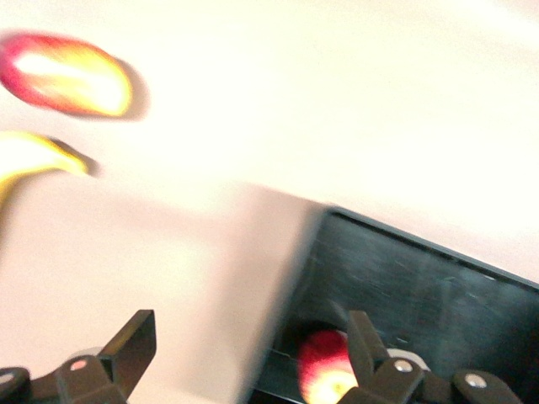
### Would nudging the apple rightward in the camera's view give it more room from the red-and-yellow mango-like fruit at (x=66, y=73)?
yes

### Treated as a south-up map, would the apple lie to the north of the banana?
yes

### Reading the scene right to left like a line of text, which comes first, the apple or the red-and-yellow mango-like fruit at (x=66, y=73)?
the apple

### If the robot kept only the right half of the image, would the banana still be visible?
no

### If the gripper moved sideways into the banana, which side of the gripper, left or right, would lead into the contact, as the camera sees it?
left

